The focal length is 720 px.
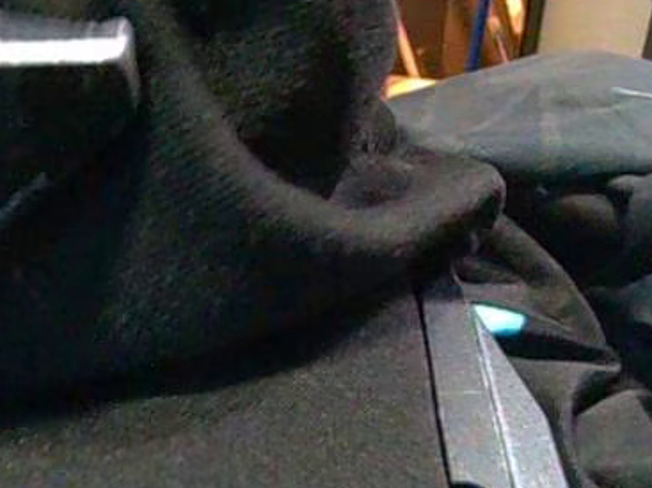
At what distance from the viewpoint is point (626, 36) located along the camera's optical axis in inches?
34.95

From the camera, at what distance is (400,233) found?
0.083 m

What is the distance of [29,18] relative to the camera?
0.189ft

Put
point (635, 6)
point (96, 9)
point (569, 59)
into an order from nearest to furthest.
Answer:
point (96, 9), point (569, 59), point (635, 6)

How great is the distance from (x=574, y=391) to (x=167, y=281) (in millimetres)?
77

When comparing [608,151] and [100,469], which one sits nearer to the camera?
[100,469]

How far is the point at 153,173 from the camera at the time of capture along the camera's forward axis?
0.208 ft

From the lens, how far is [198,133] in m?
0.063

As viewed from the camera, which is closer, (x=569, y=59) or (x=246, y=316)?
(x=246, y=316)

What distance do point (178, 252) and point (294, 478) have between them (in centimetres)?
2.3

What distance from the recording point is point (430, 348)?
0.276 ft

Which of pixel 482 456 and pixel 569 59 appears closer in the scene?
pixel 482 456

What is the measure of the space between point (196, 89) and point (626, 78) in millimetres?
179

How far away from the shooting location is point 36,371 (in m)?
0.071

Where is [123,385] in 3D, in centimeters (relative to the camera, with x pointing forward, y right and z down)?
(7.4, -2.0, 1.4)

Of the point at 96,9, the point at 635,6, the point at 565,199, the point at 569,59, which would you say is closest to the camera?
the point at 96,9

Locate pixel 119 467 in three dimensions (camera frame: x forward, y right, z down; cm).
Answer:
(6.8, -1.9, 2.0)

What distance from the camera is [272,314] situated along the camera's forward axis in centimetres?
7.5

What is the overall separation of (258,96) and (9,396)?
0.038 m

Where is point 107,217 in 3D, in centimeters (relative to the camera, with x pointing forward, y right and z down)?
(6.5, -2.0, -0.2)

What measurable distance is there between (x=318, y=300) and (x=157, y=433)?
21 millimetres

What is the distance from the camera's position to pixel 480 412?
78 millimetres
